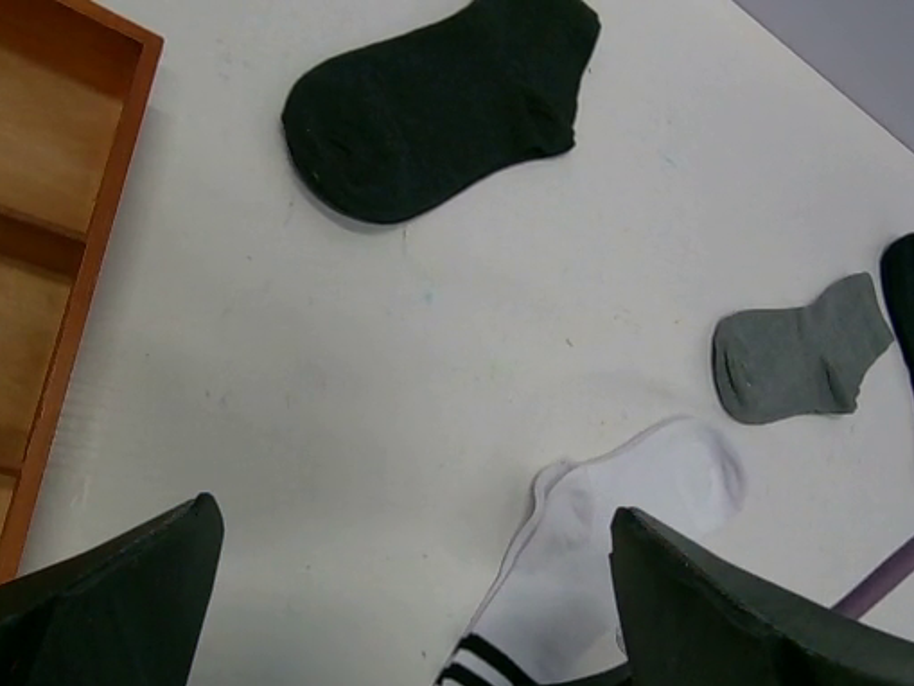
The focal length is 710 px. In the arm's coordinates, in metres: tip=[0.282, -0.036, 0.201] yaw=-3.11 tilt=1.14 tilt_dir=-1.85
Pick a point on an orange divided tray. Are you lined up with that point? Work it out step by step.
Orange divided tray: pixel (6, 103)
Going straight down, the gripper lands at: (192, 532)
Error right in the image ≈ -0.088 m
Error up in the image ≈ 0.169 m
Image right, in the arm's axes = (cos(yaw), sin(yaw)) = (cos(-3.11), sin(-3.11)) = (-1.000, -0.032)
Image up, in the arm's axes = (-sin(yaw), cos(yaw)) = (0.032, -1.000)
Move = error right * image right + error up * image up = -0.088 * (-1.000, -0.032) + 0.169 * (0.032, -1.000) = (0.093, -0.166) m
Target = tip + move = (0.282, -0.036) + (0.093, -0.166) = (0.375, -0.202) m
Distance to move = sqrt(0.093^2 + (-0.166)^2) = 0.190 m
Lined up (within 0.02 m)? 0.190 >= 0.02, so no
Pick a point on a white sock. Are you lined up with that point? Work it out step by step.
White sock: pixel (544, 618)
Going straight down, the gripper lands at: (192, 532)
Error right in the image ≈ 0.204 m
Error up in the image ≈ -0.043 m
Image right, in the arm's axes = (cos(yaw), sin(yaw)) = (cos(-3.11), sin(-3.11)) = (-1.000, -0.032)
Image up, in the arm's axes = (-sin(yaw), cos(yaw)) = (0.032, -1.000)
Move = error right * image right + error up * image up = 0.204 * (-1.000, -0.032) + (-0.043) * (0.032, -1.000) = (-0.205, 0.036) m
Target = tip + move = (0.282, -0.036) + (-0.205, 0.036) = (0.077, 0.000) m
Distance to move = sqrt((-0.205)^2 + 0.036^2) = 0.208 m
Lined up (within 0.02 m)? 0.208 >= 0.02, so no
